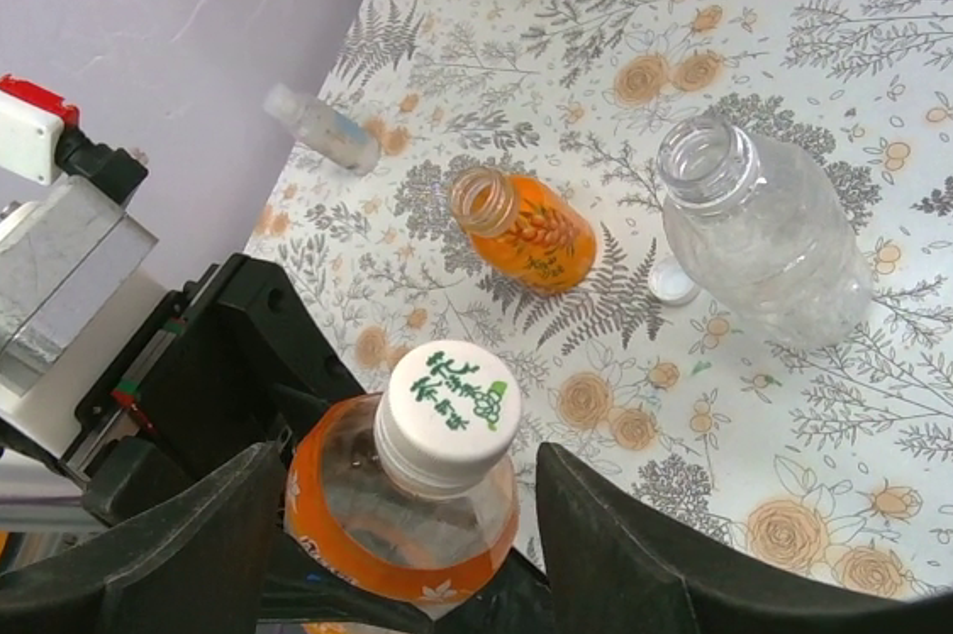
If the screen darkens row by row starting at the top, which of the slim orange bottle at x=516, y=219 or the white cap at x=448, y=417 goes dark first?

the slim orange bottle

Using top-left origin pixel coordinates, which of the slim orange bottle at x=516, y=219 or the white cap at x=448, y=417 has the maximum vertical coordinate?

the white cap

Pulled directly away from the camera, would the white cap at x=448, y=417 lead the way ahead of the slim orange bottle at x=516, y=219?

no

